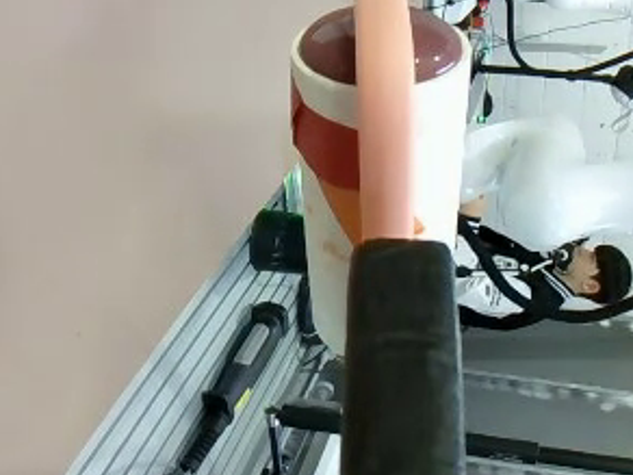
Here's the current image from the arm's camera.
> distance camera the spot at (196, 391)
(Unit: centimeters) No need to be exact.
It's 85 centimeters away.
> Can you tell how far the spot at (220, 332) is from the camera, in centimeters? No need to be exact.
91 centimeters from the camera.
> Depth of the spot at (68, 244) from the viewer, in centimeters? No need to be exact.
The spot at (68, 244) sits about 36 centimeters away.
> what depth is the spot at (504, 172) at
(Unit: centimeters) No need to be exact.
103 centimeters from the camera.
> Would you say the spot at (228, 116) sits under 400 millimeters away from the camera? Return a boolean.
False
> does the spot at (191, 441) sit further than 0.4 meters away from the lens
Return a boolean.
True
